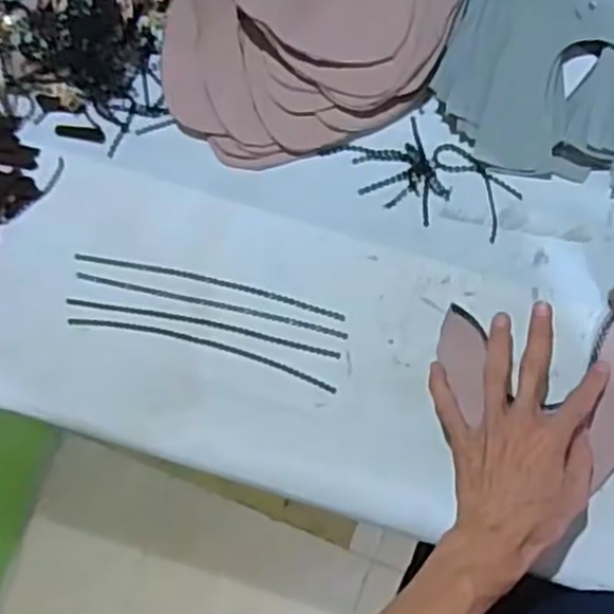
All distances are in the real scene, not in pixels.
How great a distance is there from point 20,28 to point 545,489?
1.895 feet

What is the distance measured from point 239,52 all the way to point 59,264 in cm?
23.5

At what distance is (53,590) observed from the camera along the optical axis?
1.569 metres

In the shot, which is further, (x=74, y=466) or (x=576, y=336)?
(x=74, y=466)

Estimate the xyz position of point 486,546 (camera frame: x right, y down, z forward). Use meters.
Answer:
(0.115, 0.153, 0.472)

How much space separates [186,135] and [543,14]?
1.019ft

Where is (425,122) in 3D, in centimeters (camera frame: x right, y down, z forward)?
(9.8, -15.0, 62.0)

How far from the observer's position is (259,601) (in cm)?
150.2

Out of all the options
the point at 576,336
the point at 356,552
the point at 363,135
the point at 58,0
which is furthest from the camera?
the point at 356,552

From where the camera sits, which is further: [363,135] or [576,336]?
[363,135]

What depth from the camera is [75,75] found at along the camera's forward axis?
707mm

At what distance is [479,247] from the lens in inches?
23.77

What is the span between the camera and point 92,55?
0.692m

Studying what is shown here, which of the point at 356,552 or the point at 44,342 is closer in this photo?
the point at 44,342

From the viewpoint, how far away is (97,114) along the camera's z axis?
0.709 metres

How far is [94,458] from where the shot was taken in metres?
1.519

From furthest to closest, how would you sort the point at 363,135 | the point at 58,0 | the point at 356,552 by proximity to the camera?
the point at 356,552, the point at 58,0, the point at 363,135

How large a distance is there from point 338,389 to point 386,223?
14.1 centimetres

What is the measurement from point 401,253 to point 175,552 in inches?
42.31

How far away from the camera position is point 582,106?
557 mm

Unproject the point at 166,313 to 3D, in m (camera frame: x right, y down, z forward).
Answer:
(-0.113, 0.006, 0.681)

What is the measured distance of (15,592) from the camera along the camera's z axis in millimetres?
1604

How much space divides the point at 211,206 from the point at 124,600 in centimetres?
110.6
